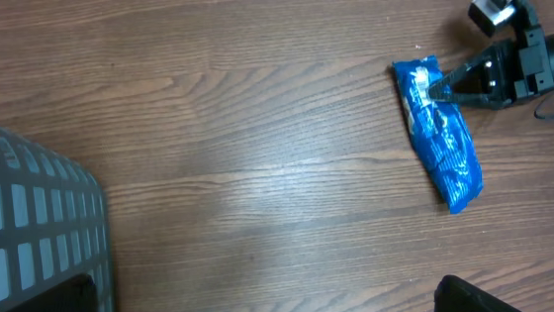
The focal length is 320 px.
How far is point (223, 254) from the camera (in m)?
0.383
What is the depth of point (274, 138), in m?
0.394
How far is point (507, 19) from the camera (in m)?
0.342
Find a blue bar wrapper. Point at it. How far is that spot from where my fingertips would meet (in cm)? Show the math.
Where the fingertips would meet: pixel (258, 293), depth ~ 9.5 cm
Blue bar wrapper: pixel (439, 132), depth ~ 37.9 cm
Forward = object depth - fingertip depth = 37.9 - 9.5 = 28.4 cm
Right of the fingertips ~ 21.2 cm
Down from the fingertips ~ -9.0 cm
Total distance = sqrt(forward**2 + right**2 + down**2) = sqrt(28.4**2 + 21.2**2 + (-9.0)**2) = 36.6 cm
